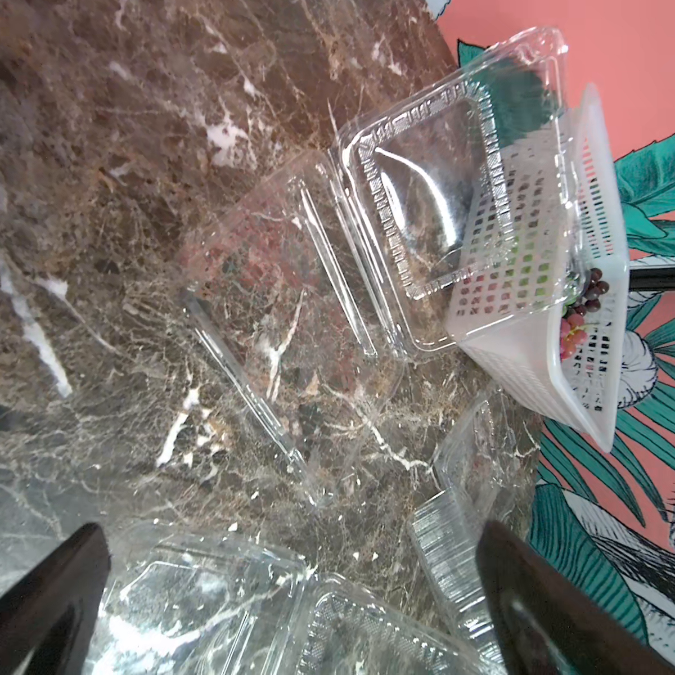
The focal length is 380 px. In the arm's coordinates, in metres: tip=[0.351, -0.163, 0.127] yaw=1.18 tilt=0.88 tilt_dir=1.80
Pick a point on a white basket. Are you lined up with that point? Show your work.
White basket: pixel (528, 355)
Spot straight below the gripper: (122, 445)
Offset right in the image ≈ 0.288 m
Offset up in the image ≈ 0.029 m
Image right, in the arm's axes = (cos(yaw), sin(yaw)) = (cos(1.18), sin(1.18)) = (0.381, 0.925)
Image up, in the arm's axes = (-sin(yaw), cos(yaw)) = (-0.925, 0.381)
Move = offset right × image right + offset up × image up = 0.288 × (0.381, 0.925) + 0.029 × (-0.925, 0.381) = (0.083, 0.277) m
New position = tip + move = (0.351, -0.163) + (0.083, 0.277) = (0.434, 0.114) m
Distance to move = √(0.083² + 0.277²) = 0.289 m
Lined up (within 0.02 m)? 0.289 ≥ 0.02, so no
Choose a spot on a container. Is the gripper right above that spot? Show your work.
Container: pixel (213, 603)
Spot straight below the gripper: (122, 445)
Offset right in the image ≈ 0.049 m
Offset up in the image ≈ -0.091 m
Image right, in the arm's axes = (cos(yaw), sin(yaw)) = (cos(1.18), sin(1.18)) = (0.381, 0.925)
Image up, in the arm's axes = (-sin(yaw), cos(yaw)) = (-0.925, 0.381)
Move = offset right × image right + offset up × image up = 0.049 × (0.381, 0.925) + (-0.091) × (-0.925, 0.381) = (0.103, 0.011) m
New position = tip + move = (0.351, -0.163) + (0.103, 0.011) = (0.454, -0.152) m
Distance to move = √(0.103² + 0.011²) = 0.104 m
Lined up (within 0.02 m)? 0.104 ≥ 0.02, so no
